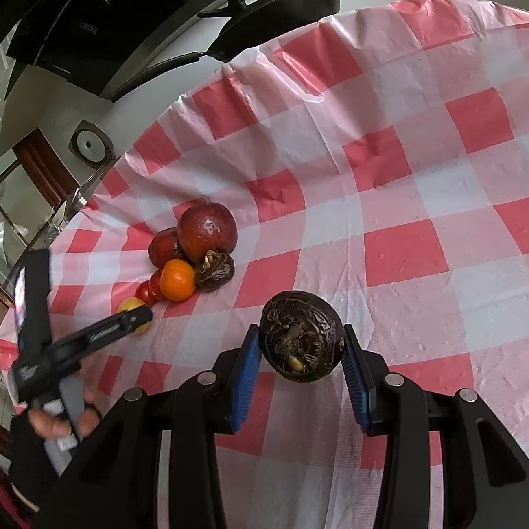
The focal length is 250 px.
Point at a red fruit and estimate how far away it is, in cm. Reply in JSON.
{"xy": [207, 226], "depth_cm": 24.1}
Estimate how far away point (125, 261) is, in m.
0.298
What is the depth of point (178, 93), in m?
0.655
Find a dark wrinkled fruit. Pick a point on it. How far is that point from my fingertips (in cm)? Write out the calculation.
Where the fingertips would meet: pixel (302, 338), depth ≈ 12.9 cm
Dark wrinkled fruit: pixel (302, 331), depth ≈ 9.8 cm
Ahead = object depth - fingertip depth = 9.8 - 12.9 = -3.1 cm
Right of the fingertips ≈ 0.0 cm
Down from the fingertips ≈ -1.2 cm
Total distance = sqrt(ahead^2 + right^2 + down^2) = sqrt((-3.1)^2 + 0.0^2 + (-1.2)^2) = 3.3 cm
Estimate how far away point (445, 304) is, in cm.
12.8
